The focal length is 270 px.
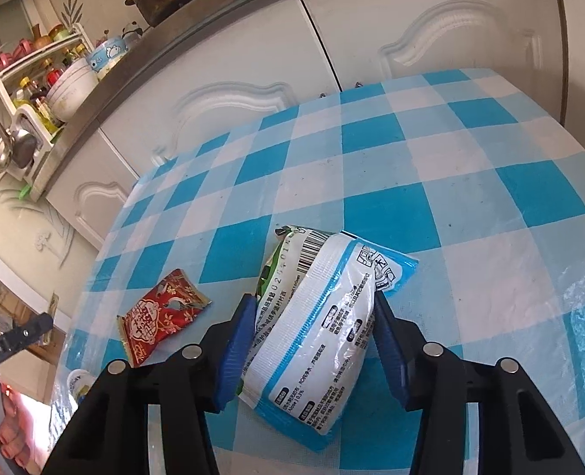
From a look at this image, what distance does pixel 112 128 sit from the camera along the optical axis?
0.382m

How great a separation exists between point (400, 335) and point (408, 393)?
25mm

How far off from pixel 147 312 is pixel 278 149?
20.2 cm

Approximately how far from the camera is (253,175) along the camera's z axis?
0.860 ft

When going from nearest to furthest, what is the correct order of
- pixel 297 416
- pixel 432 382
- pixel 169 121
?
1. pixel 432 382
2. pixel 297 416
3. pixel 169 121

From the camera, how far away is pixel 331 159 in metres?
0.223

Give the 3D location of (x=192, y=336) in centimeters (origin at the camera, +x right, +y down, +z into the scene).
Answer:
(-7.0, 6.8, 16.6)

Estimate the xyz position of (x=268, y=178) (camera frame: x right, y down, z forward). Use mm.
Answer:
(-23, -55, 245)

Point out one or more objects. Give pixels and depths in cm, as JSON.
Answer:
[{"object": "red snack packet", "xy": [161, 317], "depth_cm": 16.9}]

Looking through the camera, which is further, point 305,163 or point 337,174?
point 305,163

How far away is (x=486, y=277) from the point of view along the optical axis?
10.8 cm

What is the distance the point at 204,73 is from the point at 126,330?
337mm

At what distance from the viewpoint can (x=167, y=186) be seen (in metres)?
0.355

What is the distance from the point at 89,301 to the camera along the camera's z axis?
26.9 cm

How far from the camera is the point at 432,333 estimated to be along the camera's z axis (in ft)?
0.350

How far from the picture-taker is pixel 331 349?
0.343 feet

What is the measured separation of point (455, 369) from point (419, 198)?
0.401 ft

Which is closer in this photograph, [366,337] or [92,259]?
[366,337]
